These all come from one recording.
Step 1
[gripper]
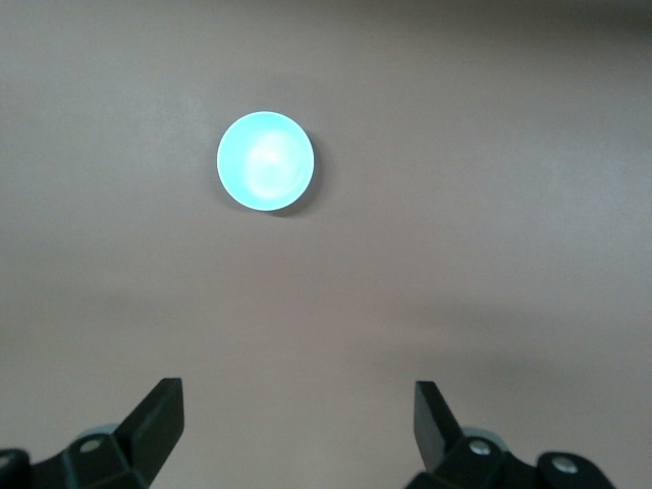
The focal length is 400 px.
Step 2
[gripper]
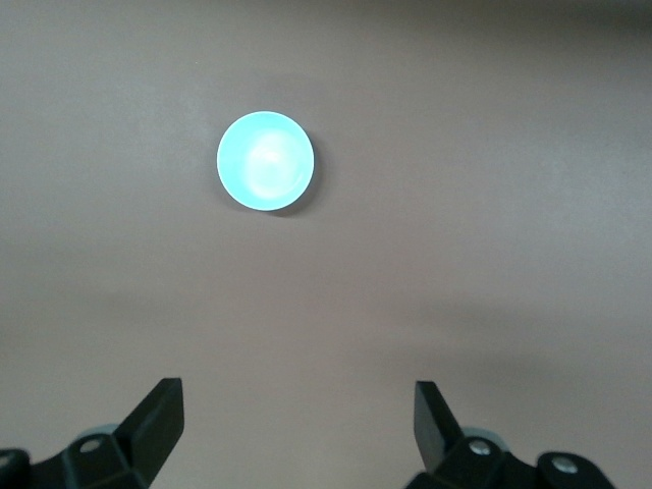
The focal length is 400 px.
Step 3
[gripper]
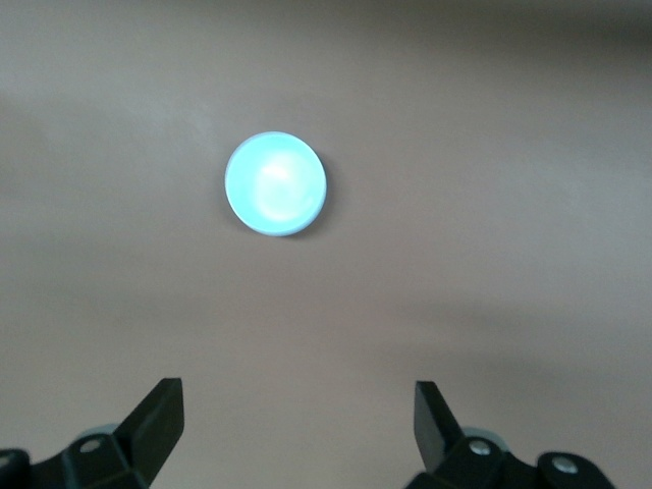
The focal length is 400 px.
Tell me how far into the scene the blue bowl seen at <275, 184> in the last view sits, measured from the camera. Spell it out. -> twenty inches
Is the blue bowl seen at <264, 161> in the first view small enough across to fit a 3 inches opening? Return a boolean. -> false
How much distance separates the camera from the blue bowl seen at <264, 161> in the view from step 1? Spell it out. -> twenty inches
